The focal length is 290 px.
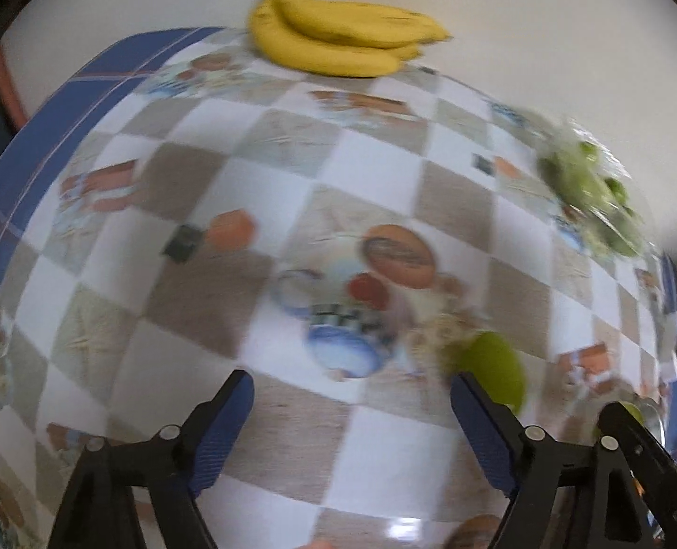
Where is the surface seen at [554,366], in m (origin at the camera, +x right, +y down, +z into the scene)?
(0.164, 0.068, 0.167)

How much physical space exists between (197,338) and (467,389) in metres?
0.134

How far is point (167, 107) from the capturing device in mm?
202

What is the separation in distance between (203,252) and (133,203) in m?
0.076

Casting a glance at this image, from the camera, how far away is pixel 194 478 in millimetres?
55

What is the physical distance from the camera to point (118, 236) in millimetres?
154

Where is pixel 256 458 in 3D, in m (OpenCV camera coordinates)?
(-0.044, 0.094, 0.124)

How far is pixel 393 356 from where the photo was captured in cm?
15.5

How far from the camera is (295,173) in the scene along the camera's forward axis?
0.189 m

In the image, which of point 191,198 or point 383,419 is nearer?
point 383,419

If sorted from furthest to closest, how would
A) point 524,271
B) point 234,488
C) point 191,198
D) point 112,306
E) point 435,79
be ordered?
point 435,79 → point 524,271 → point 191,198 → point 112,306 → point 234,488

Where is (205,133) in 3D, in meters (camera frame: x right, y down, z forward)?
(-0.106, -0.113, 0.193)

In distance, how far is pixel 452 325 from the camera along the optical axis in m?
0.167

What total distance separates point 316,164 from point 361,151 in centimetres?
3.7

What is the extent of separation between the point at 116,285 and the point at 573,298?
13.79 inches

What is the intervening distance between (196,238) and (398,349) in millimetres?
138

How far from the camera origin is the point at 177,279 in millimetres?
152

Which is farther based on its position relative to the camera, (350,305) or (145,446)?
(350,305)

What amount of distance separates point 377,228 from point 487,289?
0.284ft

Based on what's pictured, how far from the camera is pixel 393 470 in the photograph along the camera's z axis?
0.131 m

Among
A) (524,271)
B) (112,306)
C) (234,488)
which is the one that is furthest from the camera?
(524,271)

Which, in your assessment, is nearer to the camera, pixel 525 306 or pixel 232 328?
pixel 232 328

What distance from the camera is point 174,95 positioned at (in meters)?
0.210
